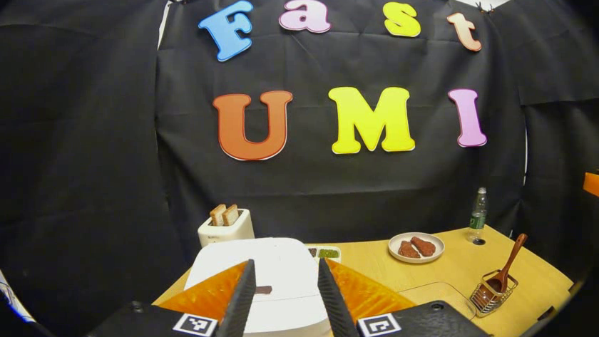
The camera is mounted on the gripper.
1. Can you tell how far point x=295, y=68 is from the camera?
807 mm.
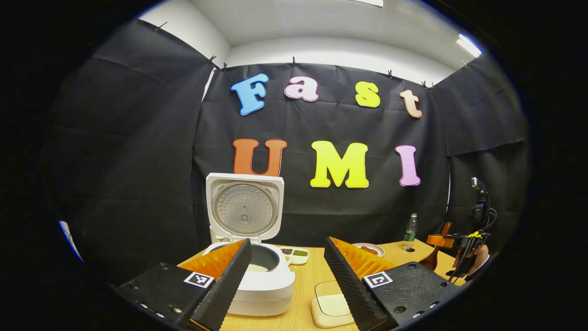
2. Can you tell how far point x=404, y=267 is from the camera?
61 mm.
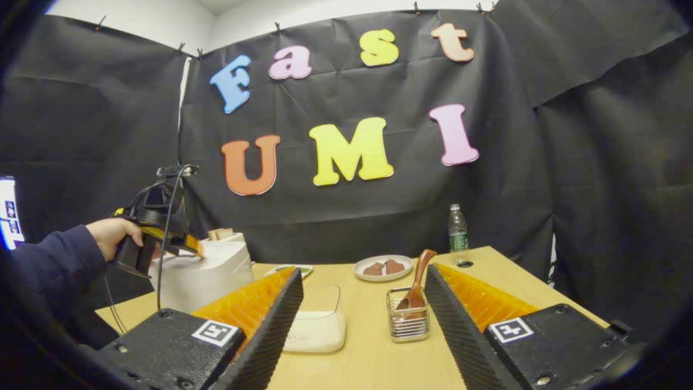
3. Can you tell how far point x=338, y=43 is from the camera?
1079 mm.
